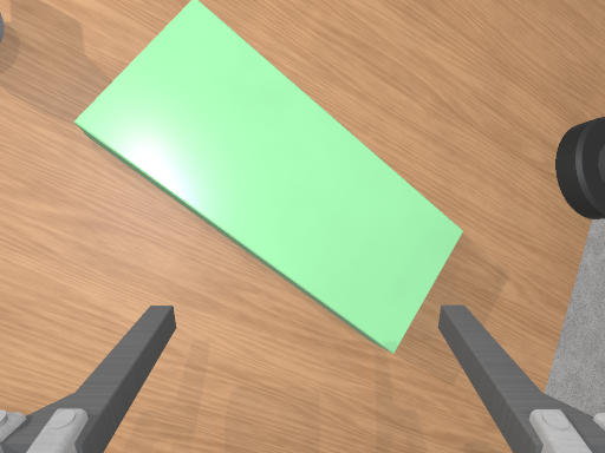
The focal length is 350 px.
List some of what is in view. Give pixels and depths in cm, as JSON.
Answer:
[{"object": "box", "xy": [274, 174], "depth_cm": 20.3}]

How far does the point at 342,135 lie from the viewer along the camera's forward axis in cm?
21.8

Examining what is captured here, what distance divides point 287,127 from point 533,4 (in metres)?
0.280

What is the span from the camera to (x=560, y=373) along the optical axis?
4.025ft

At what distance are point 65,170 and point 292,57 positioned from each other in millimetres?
160

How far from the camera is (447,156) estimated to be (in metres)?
0.275

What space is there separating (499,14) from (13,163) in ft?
1.235

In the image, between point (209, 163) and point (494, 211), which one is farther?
point (494, 211)

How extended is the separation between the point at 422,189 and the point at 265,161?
0.429 ft

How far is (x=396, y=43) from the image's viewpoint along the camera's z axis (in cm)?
26.8

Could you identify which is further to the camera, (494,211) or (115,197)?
(494,211)

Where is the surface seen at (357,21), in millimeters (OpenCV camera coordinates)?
(41, -152, 259)

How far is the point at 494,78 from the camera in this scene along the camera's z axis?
0.968 feet

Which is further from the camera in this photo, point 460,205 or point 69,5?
point 460,205

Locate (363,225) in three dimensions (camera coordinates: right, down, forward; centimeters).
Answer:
(3.8, 0.0, 21.8)

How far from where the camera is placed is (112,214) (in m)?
0.203

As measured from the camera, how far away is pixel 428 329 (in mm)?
260

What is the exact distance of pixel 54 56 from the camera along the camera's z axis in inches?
7.84
